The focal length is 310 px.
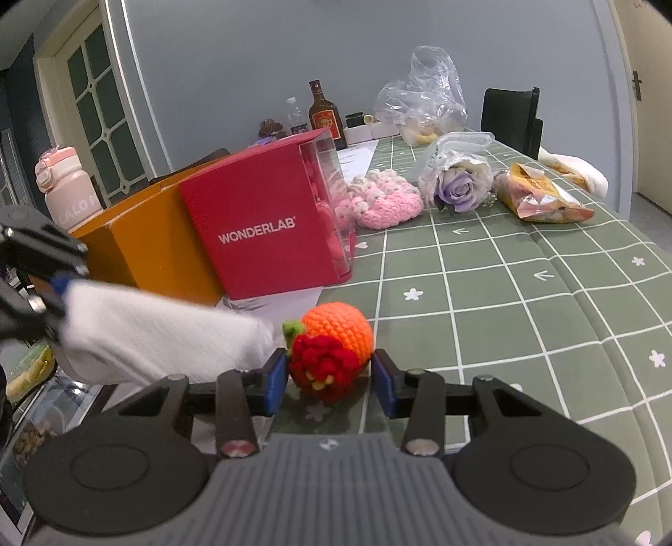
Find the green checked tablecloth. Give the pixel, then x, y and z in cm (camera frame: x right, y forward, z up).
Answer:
(504, 294), at (11.6, 18.9, -0.7)

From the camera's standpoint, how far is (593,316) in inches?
5.65

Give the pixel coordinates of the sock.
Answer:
[160,336]

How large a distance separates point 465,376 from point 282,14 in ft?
4.24

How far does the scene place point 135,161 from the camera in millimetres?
1416

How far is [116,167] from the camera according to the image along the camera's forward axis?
146.7 centimetres

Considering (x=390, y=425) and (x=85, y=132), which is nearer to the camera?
(x=390, y=425)

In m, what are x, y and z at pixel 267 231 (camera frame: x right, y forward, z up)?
(-0.049, 0.239, 0.041)

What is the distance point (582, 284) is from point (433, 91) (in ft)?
2.72

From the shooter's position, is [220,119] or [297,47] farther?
[220,119]

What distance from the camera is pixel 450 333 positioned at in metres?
0.18

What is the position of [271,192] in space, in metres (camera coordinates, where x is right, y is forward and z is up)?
(-0.043, 0.221, 0.067)

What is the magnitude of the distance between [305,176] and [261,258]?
7.8 cm

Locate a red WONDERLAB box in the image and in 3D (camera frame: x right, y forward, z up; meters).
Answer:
(261, 227), at (-0.054, 0.238, 0.044)

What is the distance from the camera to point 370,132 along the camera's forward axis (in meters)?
0.98

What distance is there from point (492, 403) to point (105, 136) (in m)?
2.09

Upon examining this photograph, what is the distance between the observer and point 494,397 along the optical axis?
0.08m

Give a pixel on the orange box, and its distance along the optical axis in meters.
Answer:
(147, 244), 0.204 meters

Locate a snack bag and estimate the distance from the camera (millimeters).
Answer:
[542, 198], 232 millimeters

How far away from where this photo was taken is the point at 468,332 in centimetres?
17.2

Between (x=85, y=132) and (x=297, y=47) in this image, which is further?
(x=85, y=132)

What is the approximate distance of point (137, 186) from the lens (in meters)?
1.51

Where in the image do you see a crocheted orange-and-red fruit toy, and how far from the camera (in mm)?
(336,345), 136 mm
